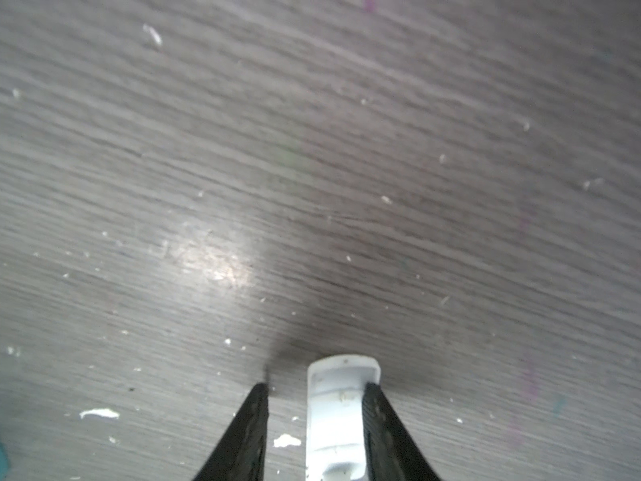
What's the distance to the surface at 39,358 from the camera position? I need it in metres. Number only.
0.10
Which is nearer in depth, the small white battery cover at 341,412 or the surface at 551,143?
surface at 551,143
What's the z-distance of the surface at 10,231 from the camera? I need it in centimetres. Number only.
8
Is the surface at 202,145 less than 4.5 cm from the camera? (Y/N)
N
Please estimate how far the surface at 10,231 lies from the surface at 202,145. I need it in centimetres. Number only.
7
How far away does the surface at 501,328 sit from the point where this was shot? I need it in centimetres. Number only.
9
